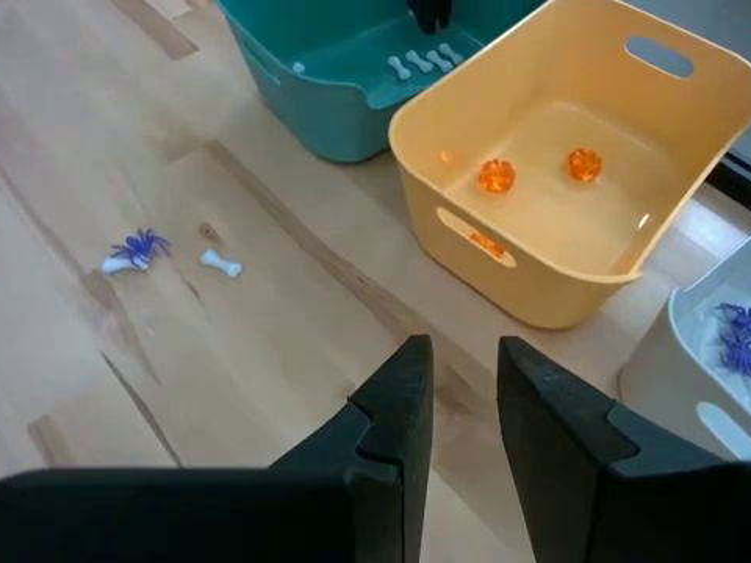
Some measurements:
Suppose you stand behind the camera facing the same way. Which shoulder, left or right, is the bone at x=213, y=260 closer to?
left
Suppose you stand behind the camera facing the same way. Which shoulder, left or right, is the orange bin at x=598, y=80 farther from?
left
